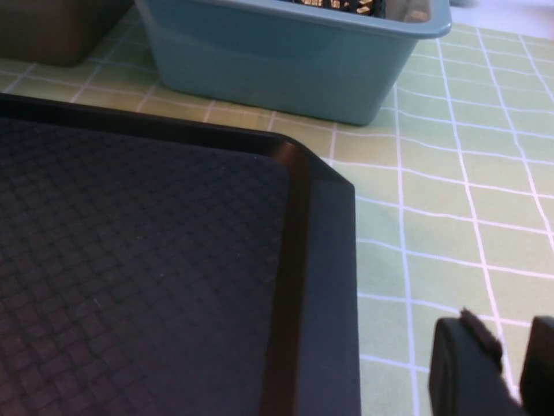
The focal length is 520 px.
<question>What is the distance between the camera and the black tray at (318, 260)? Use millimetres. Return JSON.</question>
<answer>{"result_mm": 273}</answer>
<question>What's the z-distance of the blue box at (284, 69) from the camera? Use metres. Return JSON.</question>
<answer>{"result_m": 0.378}</answer>
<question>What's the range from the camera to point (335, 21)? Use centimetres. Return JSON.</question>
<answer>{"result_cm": 32.9}</answer>
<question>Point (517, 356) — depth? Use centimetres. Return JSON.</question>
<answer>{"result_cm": 26.9}</answer>
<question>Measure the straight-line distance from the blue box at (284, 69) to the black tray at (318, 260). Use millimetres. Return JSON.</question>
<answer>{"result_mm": 166}</answer>
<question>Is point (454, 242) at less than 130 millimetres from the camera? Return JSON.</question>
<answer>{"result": false}</answer>
